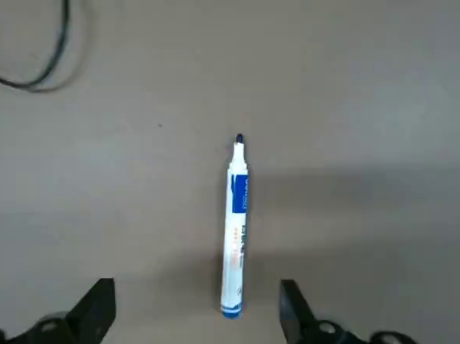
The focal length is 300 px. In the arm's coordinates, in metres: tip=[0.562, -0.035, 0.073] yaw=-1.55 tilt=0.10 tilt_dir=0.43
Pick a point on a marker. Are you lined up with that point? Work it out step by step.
Marker: at (233, 232)
Going straight down, the gripper lands at: (209, 251)
Error right in the image ≈ 0.018 m
Error up in the image ≈ 0.017 m
Image right, in the arm's axes = (cos(yaw), sin(yaw)) = (cos(-1.55), sin(-1.55)) = (0.021, -1.000)
Image up, in the arm's axes = (-sin(yaw), cos(yaw)) = (1.000, 0.021)
Move = error right × image right + error up × image up = 0.018 × (0.021, -1.000) + 0.017 × (1.000, 0.021) = (0.017, -0.018) m
New position = tip + move = (0.562, -0.035) + (0.017, -0.018) = (0.579, -0.053) m
Distance to move = √(0.017² + (-0.018)²) = 0.025 m
Lined up (within 0.02 m)? 0.025 ≥ 0.02, so no
